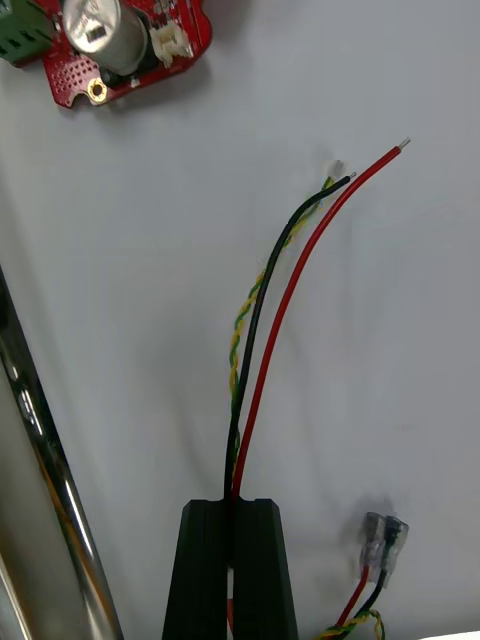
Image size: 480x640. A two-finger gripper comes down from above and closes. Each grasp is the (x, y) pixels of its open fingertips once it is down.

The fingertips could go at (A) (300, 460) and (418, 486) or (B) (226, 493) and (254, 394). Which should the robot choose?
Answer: B

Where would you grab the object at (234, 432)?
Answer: [[232, 488], [242, 397]]

